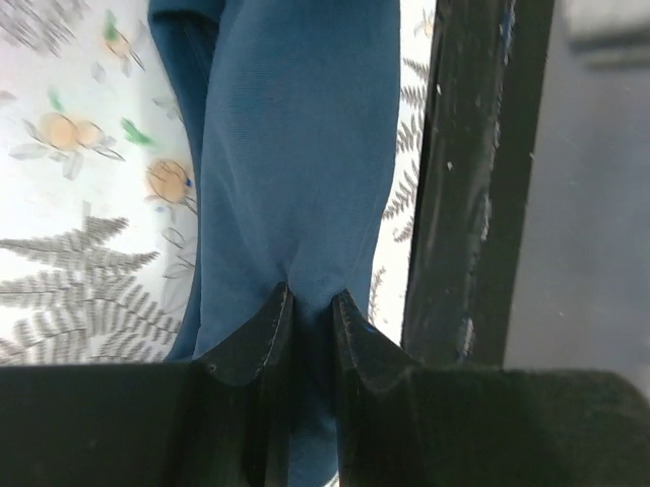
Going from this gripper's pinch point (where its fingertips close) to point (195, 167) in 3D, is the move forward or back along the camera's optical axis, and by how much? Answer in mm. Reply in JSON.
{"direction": "forward", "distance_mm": 30}

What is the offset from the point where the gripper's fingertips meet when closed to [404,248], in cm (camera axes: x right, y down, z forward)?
(5.9, -1.7, 11.1)

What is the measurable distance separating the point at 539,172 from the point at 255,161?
0.969 ft

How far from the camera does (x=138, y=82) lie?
0.548 feet

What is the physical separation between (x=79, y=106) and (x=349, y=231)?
0.120 m

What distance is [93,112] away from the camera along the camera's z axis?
16.0 centimetres

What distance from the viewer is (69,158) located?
0.158 meters

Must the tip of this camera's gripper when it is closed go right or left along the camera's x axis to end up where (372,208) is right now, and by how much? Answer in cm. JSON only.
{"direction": "right", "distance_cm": 2.0}

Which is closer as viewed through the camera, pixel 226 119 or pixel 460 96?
pixel 226 119

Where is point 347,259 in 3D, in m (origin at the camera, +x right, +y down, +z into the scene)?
(0.010, 0.004, 0.131)

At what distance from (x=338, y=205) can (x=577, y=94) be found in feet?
1.123

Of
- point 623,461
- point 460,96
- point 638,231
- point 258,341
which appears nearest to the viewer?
point 623,461

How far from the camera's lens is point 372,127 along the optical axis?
0.130m

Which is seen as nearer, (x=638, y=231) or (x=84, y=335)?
(x=84, y=335)

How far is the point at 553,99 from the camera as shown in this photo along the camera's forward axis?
33.4 centimetres

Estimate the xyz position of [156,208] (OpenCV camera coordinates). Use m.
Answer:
(-0.071, -0.017, 0.177)

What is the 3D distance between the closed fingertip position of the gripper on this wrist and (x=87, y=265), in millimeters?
96

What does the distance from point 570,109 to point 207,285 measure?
0.363 metres

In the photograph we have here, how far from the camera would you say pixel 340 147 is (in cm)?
12.9

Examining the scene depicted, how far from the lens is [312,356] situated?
12.6 cm

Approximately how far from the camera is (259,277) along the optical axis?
0.139 meters

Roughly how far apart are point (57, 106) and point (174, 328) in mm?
105

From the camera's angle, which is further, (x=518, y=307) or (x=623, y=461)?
(x=518, y=307)

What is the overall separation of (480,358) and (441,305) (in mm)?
73

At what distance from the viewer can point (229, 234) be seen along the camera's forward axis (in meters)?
0.142

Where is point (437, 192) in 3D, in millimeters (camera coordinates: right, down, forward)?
(83, -38, 275)

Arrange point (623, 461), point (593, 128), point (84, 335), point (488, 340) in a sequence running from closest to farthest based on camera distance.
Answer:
point (623, 461), point (84, 335), point (488, 340), point (593, 128)
